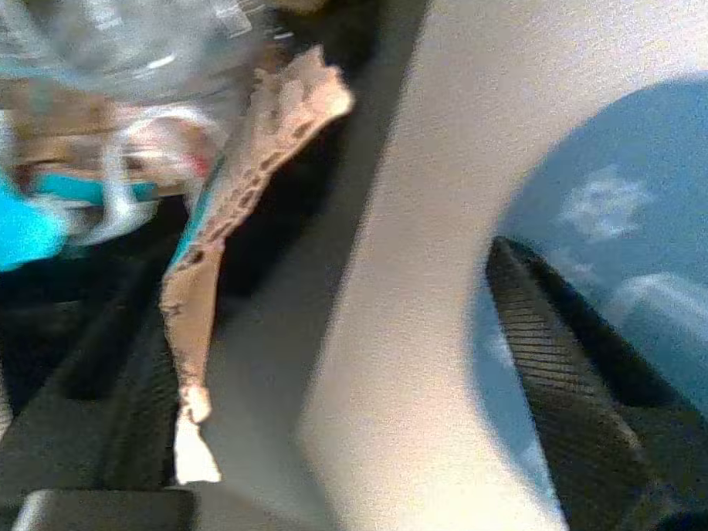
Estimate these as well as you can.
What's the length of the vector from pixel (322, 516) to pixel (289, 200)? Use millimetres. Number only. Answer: 259
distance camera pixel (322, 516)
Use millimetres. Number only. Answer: 260
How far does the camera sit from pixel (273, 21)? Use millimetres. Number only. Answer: 349
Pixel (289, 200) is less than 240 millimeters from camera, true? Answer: No
